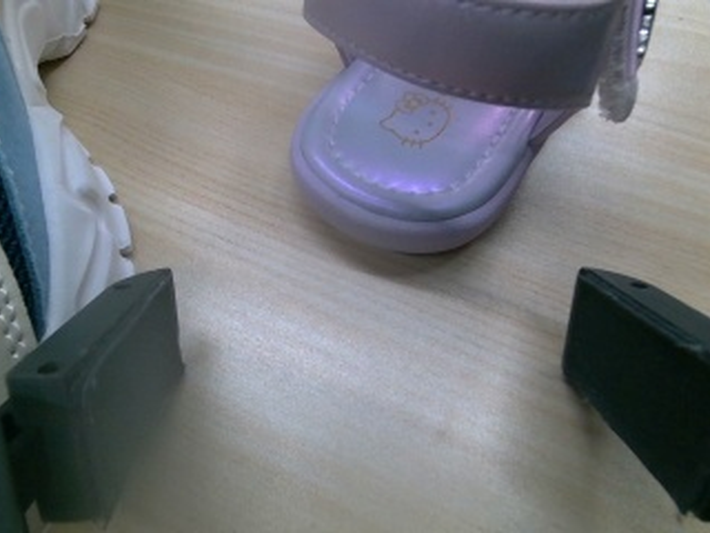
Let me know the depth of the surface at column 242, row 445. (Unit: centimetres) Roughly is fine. About 10 cm
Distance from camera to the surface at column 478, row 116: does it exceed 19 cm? No
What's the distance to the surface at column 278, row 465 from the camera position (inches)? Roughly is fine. About 4 in
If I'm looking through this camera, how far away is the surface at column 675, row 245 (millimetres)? About 122 mm
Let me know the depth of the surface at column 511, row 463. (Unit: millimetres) About 97 mm
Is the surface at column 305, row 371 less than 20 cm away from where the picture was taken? Yes
